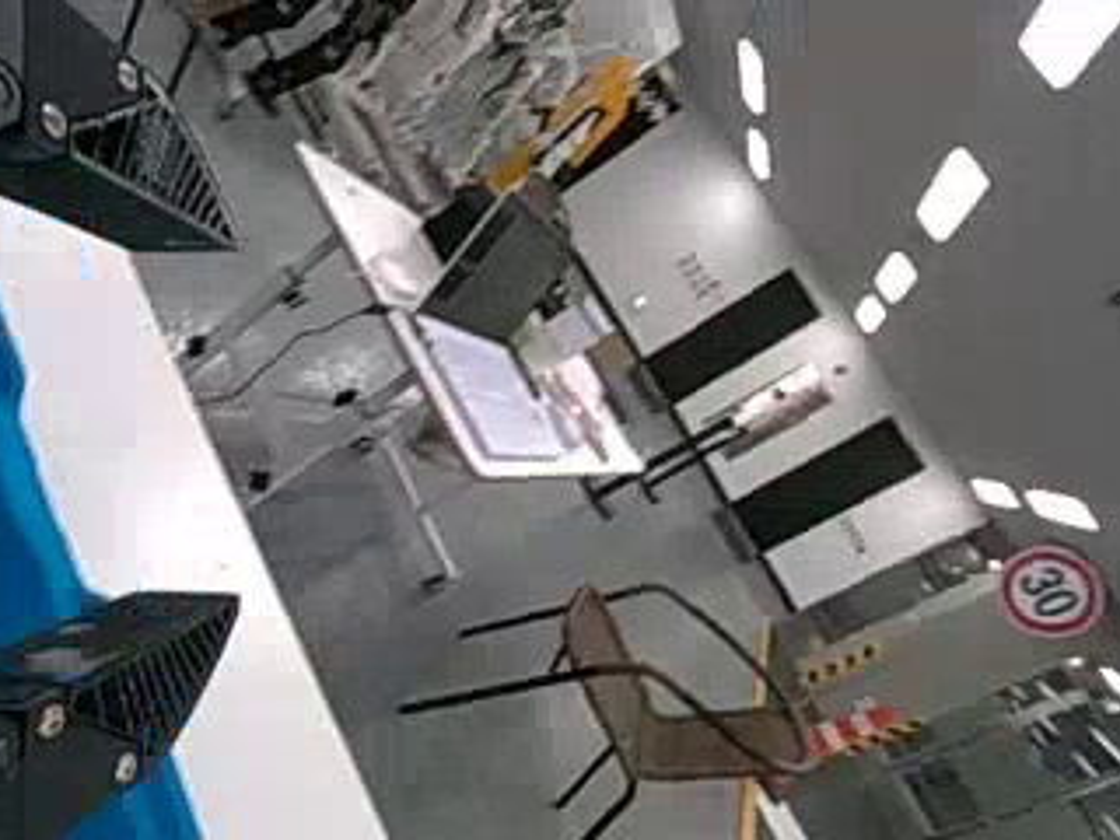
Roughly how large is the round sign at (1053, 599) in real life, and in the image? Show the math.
Actual size ≈ 44.8 cm
Opposite edges: (1053, 547), (1053, 635)
Size in pixels = 635 - 547 = 88 px
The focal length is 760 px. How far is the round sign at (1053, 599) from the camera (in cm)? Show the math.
Depth = focal length × actual size / size in pixels = 760 × 44.8 / 88 = 386.9 cm
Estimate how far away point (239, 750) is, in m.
0.36
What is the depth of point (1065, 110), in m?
3.15
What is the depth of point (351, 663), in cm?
175.5
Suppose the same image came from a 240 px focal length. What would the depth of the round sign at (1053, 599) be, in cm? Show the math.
Depth = focal length × actual size / size in pixels = 240 × 44.8 / 88 = 122.2 cm
